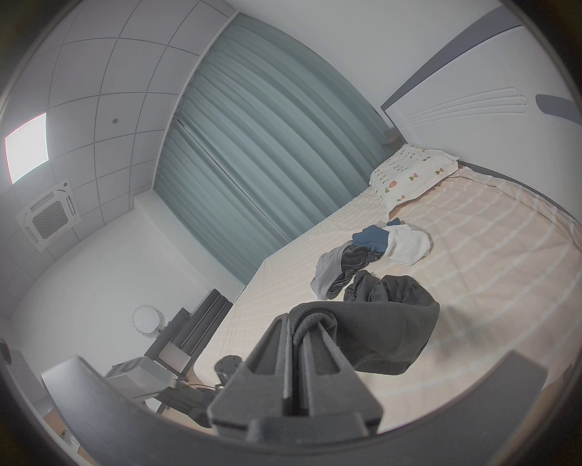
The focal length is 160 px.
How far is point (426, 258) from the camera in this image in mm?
385

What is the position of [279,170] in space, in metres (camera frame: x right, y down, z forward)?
(-0.119, -0.705, 1.702)

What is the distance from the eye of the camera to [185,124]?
168.7 cm

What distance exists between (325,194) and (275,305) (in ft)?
4.187

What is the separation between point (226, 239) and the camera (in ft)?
8.344

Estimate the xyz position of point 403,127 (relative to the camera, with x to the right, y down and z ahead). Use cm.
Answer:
(77.8, -72.9, 80.6)

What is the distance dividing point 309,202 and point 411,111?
4.331 feet

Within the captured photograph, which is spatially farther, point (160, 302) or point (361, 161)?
point (160, 302)

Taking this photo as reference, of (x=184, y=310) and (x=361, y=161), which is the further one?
(x=184, y=310)

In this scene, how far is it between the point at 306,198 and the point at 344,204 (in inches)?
17.21

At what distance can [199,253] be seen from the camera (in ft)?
9.122

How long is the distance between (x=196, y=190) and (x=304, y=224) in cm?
179.0

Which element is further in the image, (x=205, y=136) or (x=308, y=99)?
(x=205, y=136)

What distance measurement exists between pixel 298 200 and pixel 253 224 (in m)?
0.778

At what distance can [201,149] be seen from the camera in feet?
5.983

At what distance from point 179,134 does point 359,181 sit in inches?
101.46

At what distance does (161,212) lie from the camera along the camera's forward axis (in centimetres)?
254.1

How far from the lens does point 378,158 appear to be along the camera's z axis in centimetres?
134.2

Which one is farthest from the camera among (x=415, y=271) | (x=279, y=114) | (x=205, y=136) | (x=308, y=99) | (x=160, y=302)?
(x=160, y=302)

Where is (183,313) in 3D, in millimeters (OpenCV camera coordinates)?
(-1731, 1289, 2070)

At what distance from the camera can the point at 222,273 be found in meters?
2.920

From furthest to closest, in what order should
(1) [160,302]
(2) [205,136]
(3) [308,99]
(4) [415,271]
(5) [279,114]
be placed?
(1) [160,302], (2) [205,136], (5) [279,114], (3) [308,99], (4) [415,271]

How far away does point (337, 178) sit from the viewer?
5.124 ft
